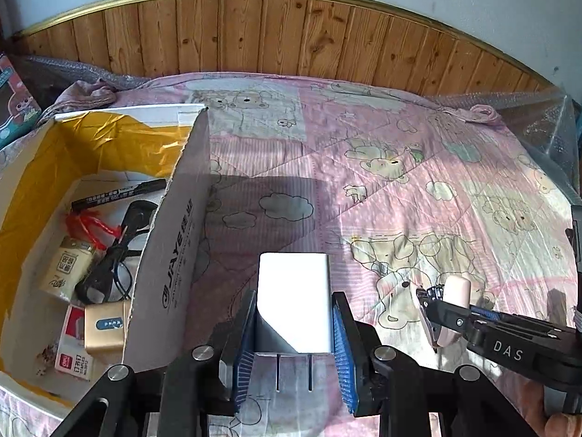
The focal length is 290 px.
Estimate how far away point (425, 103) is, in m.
0.64
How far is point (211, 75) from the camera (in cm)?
56.1
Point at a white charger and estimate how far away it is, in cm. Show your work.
Pixel: (294, 301)
Edges: (255, 304), (331, 304)
Size in pixels = 331 - 255 = 76 px
True size ≈ 3.0 cm
Depth = focal length · true size / size in pixels = 290 · 3.0 / 76 = 11.4 cm
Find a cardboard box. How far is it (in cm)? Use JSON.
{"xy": [169, 264], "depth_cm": 20.3}
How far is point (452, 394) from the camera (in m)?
0.06
